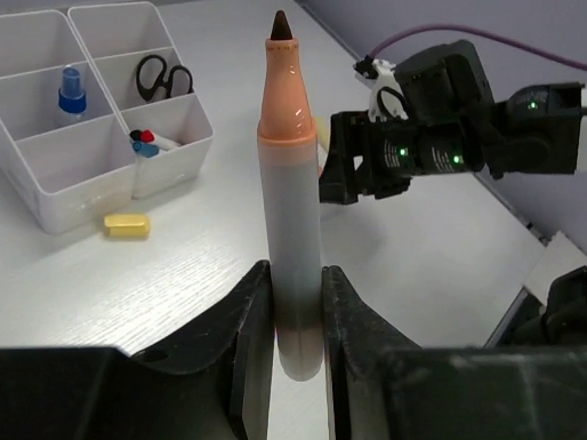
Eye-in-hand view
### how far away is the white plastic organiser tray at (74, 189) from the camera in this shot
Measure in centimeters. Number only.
40.3

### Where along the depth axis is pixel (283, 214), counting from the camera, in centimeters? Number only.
10.6

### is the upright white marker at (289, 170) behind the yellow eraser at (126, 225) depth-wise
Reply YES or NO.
NO

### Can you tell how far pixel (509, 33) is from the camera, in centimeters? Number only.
69.1

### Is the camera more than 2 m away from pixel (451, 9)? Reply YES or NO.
NO

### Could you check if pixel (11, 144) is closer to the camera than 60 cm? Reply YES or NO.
YES

